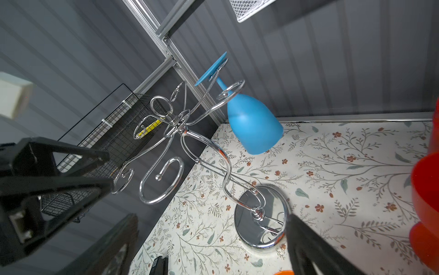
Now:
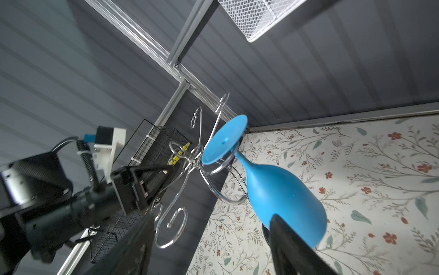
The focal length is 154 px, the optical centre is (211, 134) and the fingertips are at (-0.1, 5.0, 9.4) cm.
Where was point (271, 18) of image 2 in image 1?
[259, 2]
